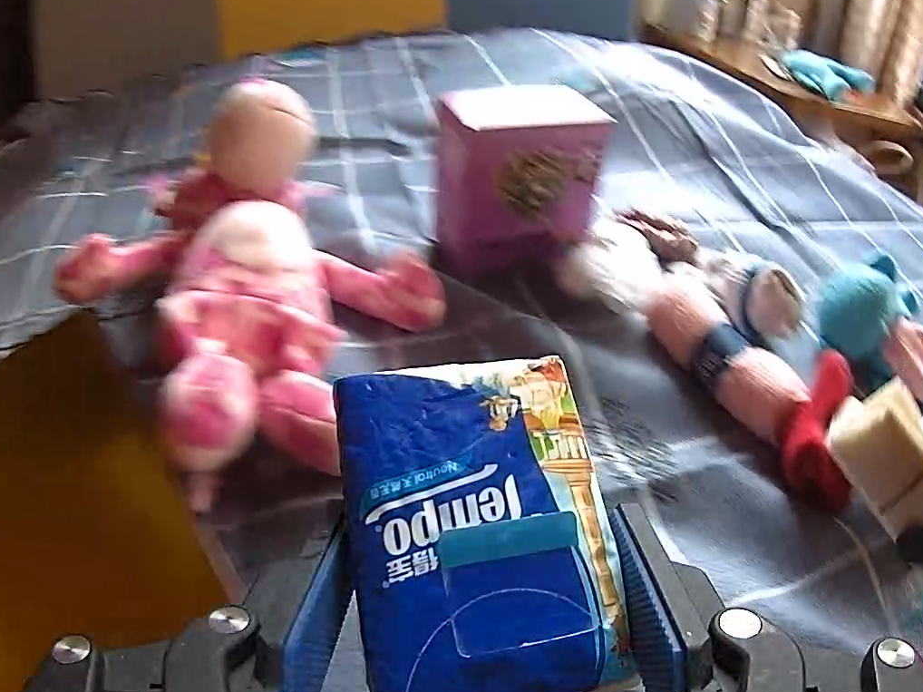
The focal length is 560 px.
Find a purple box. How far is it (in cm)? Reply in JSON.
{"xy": [519, 160], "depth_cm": 32.6}
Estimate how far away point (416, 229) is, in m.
0.429
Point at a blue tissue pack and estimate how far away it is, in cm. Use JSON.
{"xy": [483, 553], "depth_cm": 9.6}
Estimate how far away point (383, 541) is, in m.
0.097
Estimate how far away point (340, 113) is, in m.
0.597
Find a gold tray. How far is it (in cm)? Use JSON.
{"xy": [30, 511], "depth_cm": 22.6}
